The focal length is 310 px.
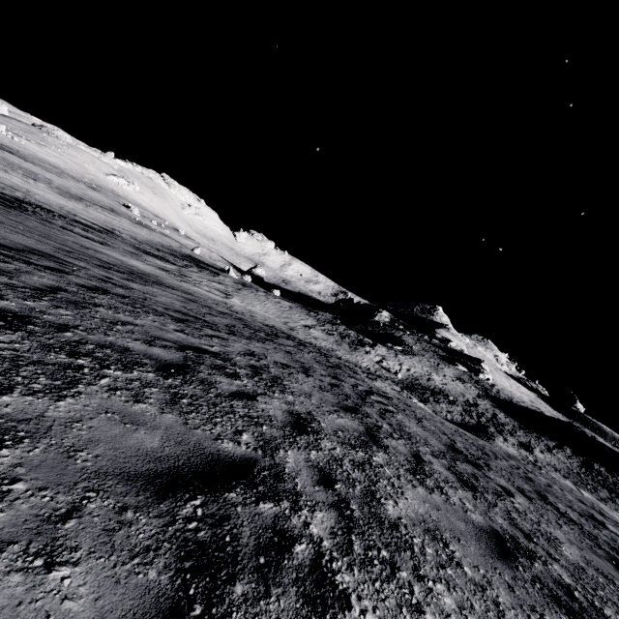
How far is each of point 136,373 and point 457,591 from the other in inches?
157

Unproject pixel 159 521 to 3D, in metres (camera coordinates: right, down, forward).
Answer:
(-0.91, 1.29, 1.88)

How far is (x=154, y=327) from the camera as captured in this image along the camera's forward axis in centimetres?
646

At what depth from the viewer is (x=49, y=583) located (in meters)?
1.31

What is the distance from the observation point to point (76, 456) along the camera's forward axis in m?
2.07

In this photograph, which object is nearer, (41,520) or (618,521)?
(41,520)

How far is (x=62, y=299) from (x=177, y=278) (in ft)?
55.8

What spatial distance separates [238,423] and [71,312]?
3342 mm

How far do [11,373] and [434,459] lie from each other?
7.66 meters

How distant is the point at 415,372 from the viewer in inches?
1228

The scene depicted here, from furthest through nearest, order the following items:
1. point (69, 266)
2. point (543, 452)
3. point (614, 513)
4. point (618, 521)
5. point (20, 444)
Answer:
point (543, 452), point (614, 513), point (618, 521), point (69, 266), point (20, 444)

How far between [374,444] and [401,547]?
122 inches

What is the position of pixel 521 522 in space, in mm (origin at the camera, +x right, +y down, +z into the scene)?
(3877, 3895, 5652)

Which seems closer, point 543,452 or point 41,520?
point 41,520

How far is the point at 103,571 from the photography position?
57.6 inches

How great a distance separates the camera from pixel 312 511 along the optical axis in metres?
2.79

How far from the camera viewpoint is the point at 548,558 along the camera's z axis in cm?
455

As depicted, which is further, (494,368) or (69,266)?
(494,368)

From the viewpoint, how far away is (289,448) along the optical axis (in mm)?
3861

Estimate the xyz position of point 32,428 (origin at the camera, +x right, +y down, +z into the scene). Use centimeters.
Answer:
(-189, 82, 212)

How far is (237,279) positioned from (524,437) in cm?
3326

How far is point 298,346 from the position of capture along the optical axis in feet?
54.2

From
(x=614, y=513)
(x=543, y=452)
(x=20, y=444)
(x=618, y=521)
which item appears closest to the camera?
(x=20, y=444)
